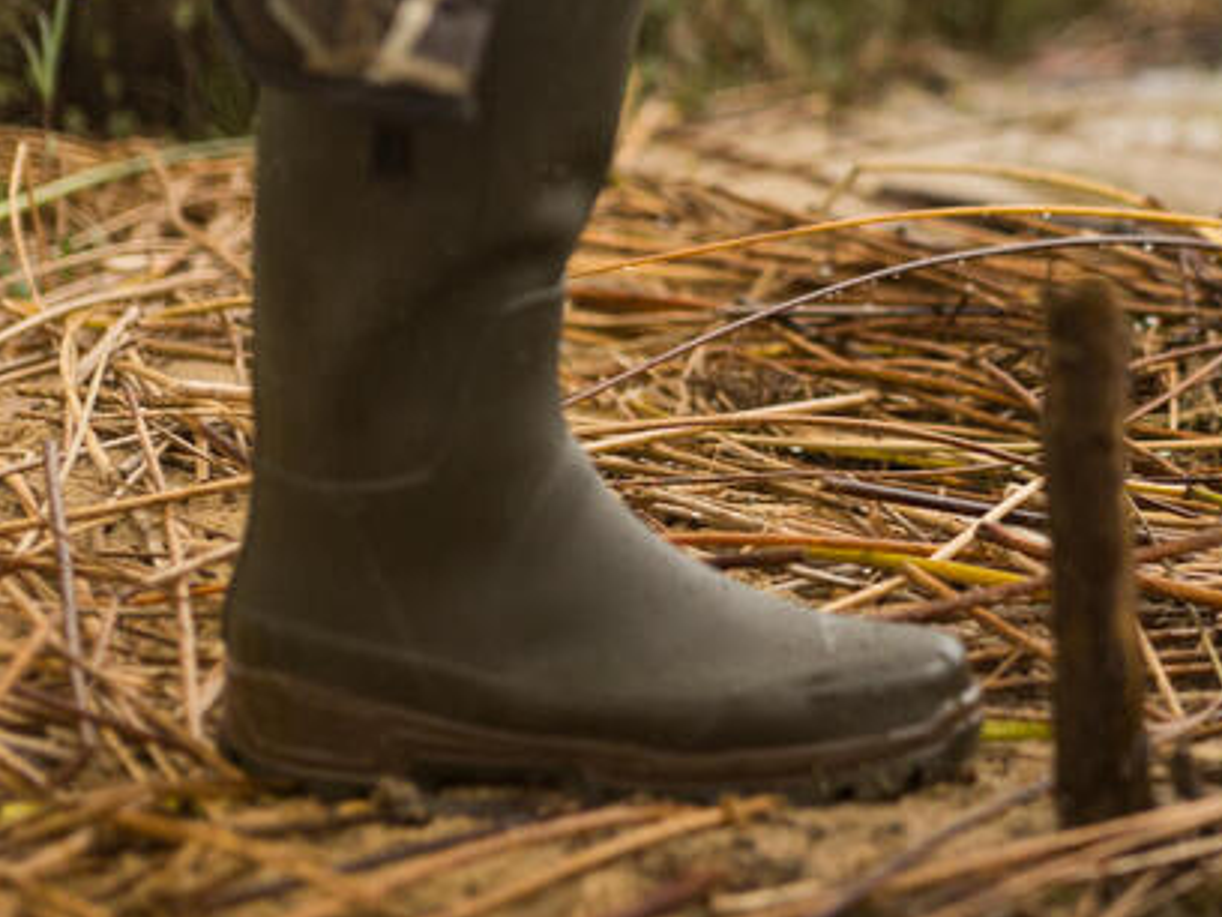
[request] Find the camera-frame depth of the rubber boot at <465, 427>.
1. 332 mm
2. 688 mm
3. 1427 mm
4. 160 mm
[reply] 3. 1427 mm
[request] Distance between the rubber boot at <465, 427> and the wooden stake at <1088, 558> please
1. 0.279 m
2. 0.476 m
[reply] 1. 0.279 m
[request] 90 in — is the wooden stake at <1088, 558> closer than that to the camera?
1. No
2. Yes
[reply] 2. Yes
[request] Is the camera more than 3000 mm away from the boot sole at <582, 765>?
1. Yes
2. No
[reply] 2. No
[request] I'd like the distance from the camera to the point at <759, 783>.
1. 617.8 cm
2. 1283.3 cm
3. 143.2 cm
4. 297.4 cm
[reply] 3. 143.2 cm
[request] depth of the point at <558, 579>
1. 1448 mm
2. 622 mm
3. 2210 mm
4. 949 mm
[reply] 1. 1448 mm
